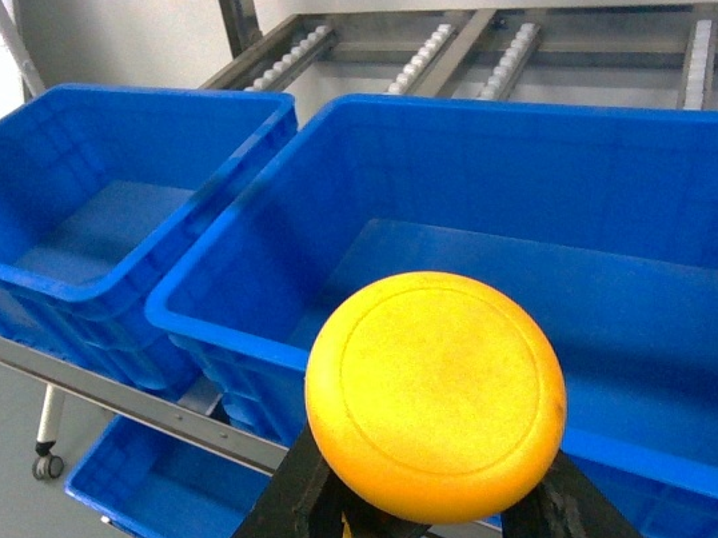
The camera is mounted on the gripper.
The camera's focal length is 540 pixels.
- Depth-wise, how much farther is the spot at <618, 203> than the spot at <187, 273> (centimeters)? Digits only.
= 8.0
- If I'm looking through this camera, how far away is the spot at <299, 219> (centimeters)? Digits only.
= 53.7
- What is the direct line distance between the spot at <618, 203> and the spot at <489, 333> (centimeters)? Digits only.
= 48.5
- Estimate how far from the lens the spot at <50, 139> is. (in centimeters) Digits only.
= 77.7
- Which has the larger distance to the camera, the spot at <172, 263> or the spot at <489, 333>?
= spot at <172, 263>
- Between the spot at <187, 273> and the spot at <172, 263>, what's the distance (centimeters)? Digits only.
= 7.1
